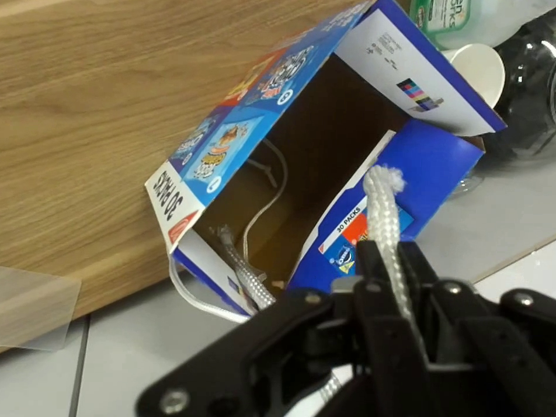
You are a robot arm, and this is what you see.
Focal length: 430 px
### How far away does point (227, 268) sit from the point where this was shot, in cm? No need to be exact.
38 cm

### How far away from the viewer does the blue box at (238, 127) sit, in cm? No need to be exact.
34 cm

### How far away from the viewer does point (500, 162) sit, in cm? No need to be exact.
60 cm

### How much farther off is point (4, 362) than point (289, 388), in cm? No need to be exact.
41 cm

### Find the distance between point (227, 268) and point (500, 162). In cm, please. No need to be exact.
44 cm

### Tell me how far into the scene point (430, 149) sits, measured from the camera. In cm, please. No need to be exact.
38 cm

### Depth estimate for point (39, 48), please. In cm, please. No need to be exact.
44 cm

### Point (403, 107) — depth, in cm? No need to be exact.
39 cm

